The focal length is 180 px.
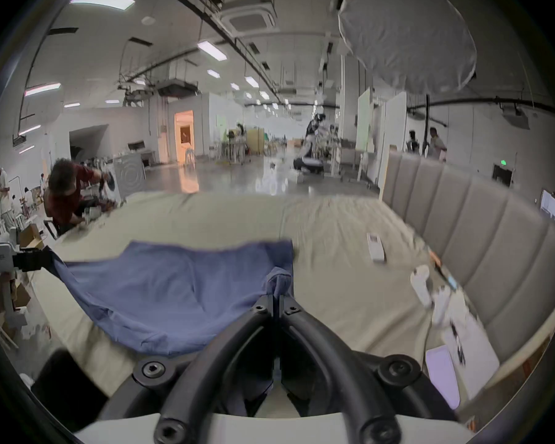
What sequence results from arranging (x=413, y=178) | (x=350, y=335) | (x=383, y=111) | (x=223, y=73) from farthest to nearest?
(x=223, y=73), (x=383, y=111), (x=413, y=178), (x=350, y=335)

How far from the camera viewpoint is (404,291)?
372 mm

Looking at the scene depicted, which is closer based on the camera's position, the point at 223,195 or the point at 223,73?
the point at 223,195

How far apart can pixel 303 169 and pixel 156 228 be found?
362.6 centimetres

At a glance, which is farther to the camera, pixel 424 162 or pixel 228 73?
pixel 228 73

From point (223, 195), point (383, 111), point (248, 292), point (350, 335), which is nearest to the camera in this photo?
point (350, 335)

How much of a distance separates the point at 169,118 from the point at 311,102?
20.509 feet

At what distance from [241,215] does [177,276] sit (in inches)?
16.54

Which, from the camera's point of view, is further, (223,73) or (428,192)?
(223,73)

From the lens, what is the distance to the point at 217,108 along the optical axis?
612.5cm

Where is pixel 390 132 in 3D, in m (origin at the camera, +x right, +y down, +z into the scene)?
(1.923, -1.531, 2.329)

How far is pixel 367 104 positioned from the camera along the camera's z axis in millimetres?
2925

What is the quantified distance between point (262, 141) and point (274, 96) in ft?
7.051

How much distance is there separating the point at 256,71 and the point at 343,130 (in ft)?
13.816

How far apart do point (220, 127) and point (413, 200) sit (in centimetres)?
771.8

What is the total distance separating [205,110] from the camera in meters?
5.825

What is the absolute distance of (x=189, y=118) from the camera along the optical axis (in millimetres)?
5969

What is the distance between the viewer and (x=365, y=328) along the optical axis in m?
0.296

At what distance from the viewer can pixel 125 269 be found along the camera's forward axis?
406 mm

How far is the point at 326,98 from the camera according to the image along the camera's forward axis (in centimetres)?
589.4

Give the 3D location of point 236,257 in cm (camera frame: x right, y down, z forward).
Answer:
(-11.7, 10.3, 48.8)

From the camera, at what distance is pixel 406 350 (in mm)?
226

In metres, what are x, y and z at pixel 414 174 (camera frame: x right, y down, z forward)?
(0.638, -0.224, 0.631)
